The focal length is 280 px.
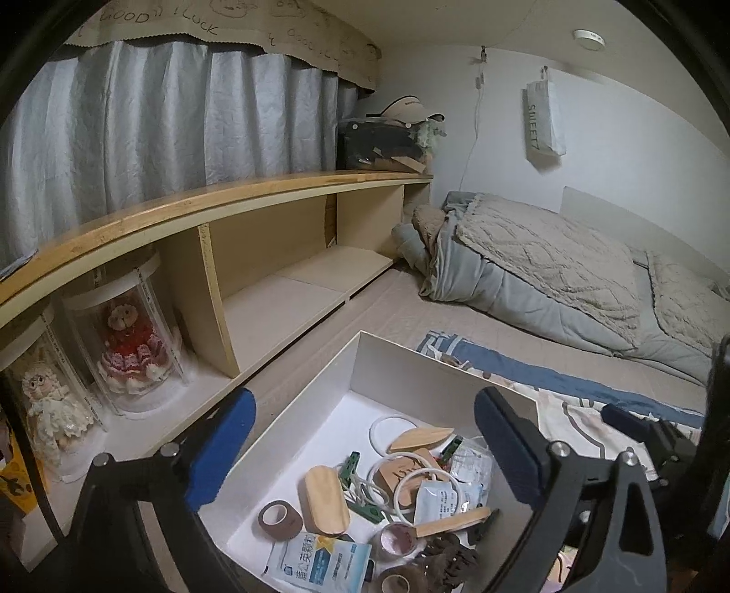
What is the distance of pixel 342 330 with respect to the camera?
1.974ft

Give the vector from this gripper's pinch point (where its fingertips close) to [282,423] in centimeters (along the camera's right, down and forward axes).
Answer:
(-7.6, 6.9, 11.5)

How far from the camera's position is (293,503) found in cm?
25.7

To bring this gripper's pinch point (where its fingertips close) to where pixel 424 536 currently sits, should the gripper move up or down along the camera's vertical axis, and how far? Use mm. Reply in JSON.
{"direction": "down", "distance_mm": 191}

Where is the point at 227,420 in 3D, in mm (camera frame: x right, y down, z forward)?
(-48, 38, 87)

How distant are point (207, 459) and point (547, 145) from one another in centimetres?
113.5

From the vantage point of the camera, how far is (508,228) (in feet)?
2.34

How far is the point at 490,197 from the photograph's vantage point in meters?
0.88

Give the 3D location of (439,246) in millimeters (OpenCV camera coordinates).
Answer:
(206, -180, 721)

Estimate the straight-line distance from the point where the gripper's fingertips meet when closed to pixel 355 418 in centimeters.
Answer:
28.2

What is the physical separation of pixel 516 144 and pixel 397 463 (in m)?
1.15

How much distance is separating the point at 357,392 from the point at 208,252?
0.30 m

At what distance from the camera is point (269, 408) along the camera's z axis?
41.0 centimetres

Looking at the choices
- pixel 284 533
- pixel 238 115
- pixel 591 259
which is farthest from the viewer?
pixel 591 259

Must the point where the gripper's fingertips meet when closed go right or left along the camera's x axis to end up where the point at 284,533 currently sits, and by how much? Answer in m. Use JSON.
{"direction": "left", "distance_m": 0.076}

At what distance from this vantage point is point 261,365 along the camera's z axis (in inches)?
18.29

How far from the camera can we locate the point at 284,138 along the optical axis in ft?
2.21

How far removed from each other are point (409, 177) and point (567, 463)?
92.7 centimetres

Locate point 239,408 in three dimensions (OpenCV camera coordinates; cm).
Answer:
(-4.7, 3.6, 9.6)

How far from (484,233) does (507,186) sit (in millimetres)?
437

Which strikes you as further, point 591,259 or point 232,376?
point 591,259

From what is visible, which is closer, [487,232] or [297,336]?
[297,336]

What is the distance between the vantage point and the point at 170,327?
14.77 inches

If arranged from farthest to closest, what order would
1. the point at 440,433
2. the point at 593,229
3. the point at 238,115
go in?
the point at 593,229
the point at 238,115
the point at 440,433

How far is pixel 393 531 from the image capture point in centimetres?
23.0

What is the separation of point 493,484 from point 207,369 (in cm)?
47.3

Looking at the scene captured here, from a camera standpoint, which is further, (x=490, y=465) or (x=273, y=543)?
(x=490, y=465)
